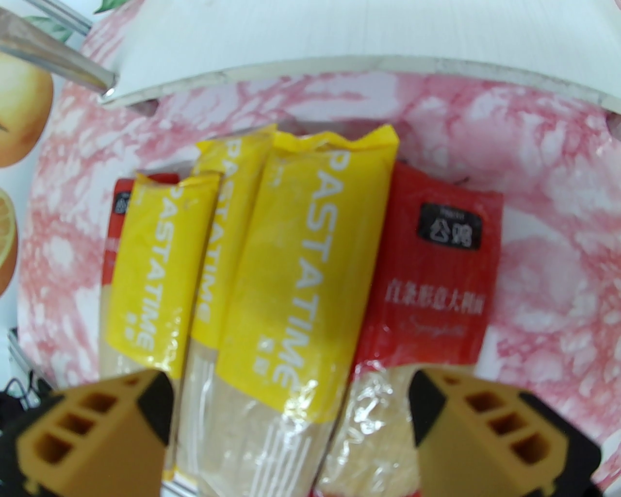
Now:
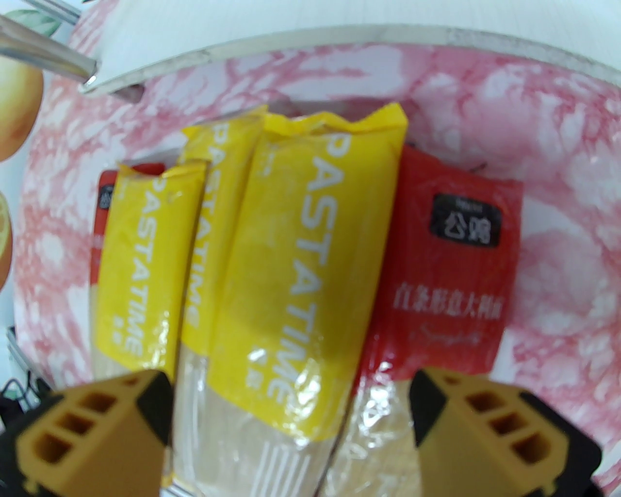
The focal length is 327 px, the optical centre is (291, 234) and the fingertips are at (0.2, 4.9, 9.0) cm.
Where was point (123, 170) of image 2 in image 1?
[141, 178]
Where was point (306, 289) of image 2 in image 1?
[310, 282]
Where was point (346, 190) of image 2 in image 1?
[345, 199]
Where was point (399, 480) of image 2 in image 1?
[393, 466]
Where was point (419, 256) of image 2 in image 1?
[408, 257]
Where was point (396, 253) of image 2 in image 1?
[388, 253]
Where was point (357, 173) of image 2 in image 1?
[355, 184]
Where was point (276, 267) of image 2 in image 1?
[283, 264]
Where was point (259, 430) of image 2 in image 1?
[264, 414]
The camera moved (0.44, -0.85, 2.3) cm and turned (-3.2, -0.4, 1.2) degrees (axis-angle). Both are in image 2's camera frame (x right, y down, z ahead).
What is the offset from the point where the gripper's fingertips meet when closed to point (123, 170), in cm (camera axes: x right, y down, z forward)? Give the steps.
In image 1: (141, 178)
Lens distortion: too large to triangulate
Estimated depth ≈ 22.4 cm
Right of the camera ≈ -13.0 cm
Down from the camera ≈ -5.0 cm
Offset = (right, down, depth) - fingertips = (-13.0, -5.0, 22.4) - (0.2, 4.9, 9.0) = (-13.2, -9.9, 13.4) cm
Is that point where the fingertips would close? no
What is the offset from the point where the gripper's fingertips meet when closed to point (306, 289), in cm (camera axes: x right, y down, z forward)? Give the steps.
In image 1: (310, 282)
Lens distortion: small
Without the rotation = (310, 282) rotated by (3.2, 0.4, -1.2) degrees = (313, 263)
Parallax in y = 263 - 289 = -26 px
Pixels from centre = 263 - 234 = 29 px
Depth = (focal length · move down - pixels from centre · move ahead) / parallax = (327 · (-0.85) - 29 · 2.3) / (-26) = (-277.95 - 66.7) / (-26) = -344.65 / (-26) = 13.3 cm
Right of the camera = (x - centre x) · depth / focal length = (306 - 291) · 13.3 / 327 = 0.6 cm
Down from the camera = (y - centre y) · depth / focal length = (289 - 234) · 13.3 / 327 = 2.2 cm
Offset = (right, down, depth) - fingertips = (0.6, 2.2, 13.3) - (0.2, 4.9, 9.0) = (0.4, -2.7, 4.3) cm
Is that point where the fingertips would close? no
